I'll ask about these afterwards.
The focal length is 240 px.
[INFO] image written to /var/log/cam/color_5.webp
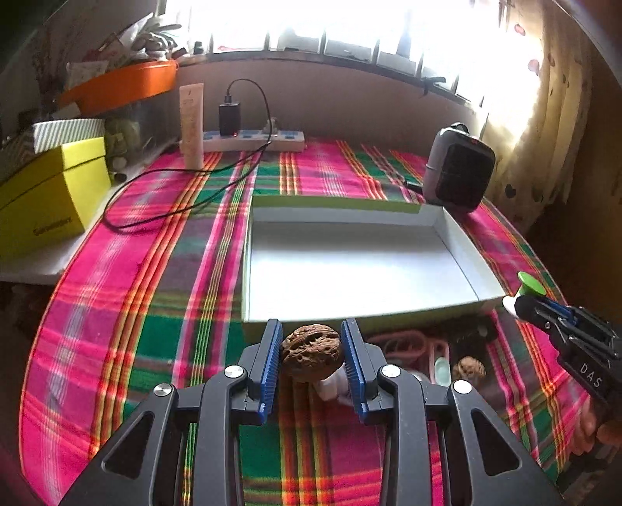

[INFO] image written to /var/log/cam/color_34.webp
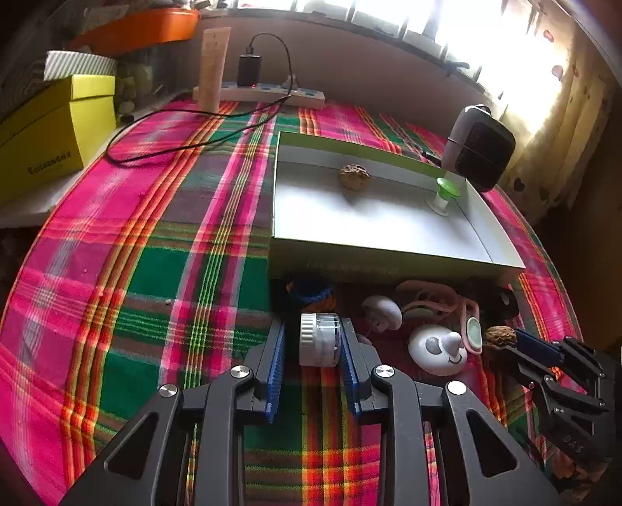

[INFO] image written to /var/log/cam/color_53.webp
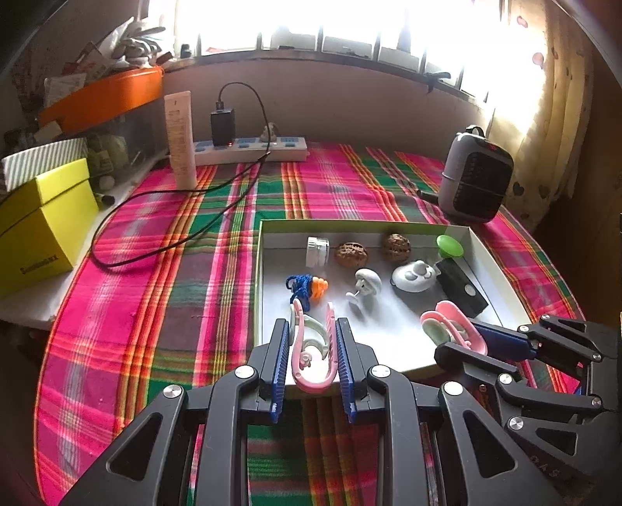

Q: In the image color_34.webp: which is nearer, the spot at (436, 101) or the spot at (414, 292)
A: the spot at (414, 292)
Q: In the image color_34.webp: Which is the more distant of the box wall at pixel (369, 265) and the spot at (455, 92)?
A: the spot at (455, 92)
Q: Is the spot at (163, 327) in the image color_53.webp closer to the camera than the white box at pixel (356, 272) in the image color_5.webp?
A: yes
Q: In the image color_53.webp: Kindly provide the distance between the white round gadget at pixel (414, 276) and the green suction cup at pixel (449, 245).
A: 6.3 cm
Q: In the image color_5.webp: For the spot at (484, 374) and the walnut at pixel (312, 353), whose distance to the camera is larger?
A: the spot at (484, 374)
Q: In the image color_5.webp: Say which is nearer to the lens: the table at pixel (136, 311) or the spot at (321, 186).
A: the table at pixel (136, 311)
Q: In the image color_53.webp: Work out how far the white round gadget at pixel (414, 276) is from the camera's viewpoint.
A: 19.7 cm
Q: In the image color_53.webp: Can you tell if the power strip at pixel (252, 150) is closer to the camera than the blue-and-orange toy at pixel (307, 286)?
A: no
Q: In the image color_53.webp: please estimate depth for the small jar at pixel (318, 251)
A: 20.3 cm
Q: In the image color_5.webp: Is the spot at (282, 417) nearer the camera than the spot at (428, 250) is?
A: yes
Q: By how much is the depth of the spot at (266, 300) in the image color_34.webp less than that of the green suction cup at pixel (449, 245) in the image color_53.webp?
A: 7.9 cm
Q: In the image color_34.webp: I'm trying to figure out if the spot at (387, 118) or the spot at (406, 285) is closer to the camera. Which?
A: the spot at (406, 285)
